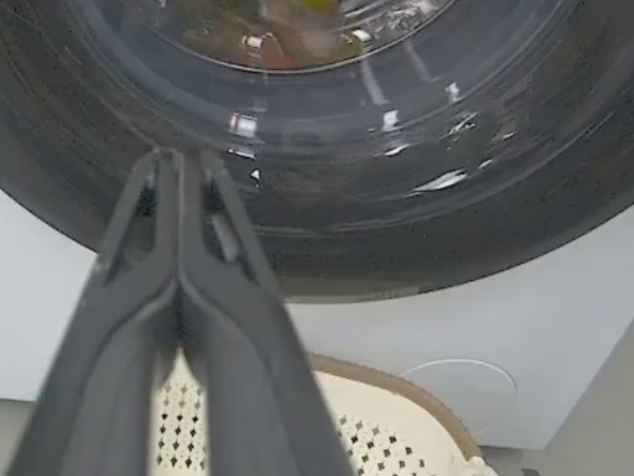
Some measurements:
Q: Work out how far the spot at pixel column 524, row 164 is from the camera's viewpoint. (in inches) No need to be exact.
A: Approx. 18 in
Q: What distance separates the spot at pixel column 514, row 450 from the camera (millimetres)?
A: Approx. 768 mm
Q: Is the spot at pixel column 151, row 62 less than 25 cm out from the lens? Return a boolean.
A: False
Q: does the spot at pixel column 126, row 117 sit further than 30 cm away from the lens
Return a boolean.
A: True
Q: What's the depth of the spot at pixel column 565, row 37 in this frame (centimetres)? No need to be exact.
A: Approx. 42 cm
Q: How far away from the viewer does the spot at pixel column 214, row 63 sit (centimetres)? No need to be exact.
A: Approx. 47 cm
